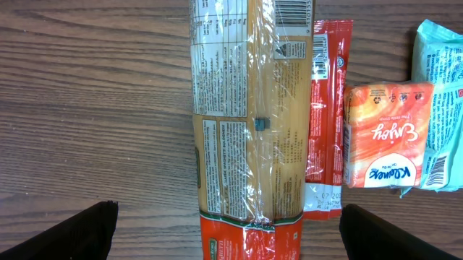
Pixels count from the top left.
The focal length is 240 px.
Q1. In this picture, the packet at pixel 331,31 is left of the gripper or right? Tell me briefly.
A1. Pretty sure it's right.

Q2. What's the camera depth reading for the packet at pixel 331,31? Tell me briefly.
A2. That's 167 mm.

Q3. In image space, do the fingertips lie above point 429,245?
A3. Yes.

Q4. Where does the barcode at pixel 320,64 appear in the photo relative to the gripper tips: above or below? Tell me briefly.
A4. In the photo, the barcode at pixel 320,64 is above the gripper tips.

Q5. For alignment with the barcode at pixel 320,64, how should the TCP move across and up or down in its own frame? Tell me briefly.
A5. Go 66 mm to the right and 43 mm up.

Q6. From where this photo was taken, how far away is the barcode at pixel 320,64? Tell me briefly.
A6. The barcode at pixel 320,64 sits about 169 mm away.

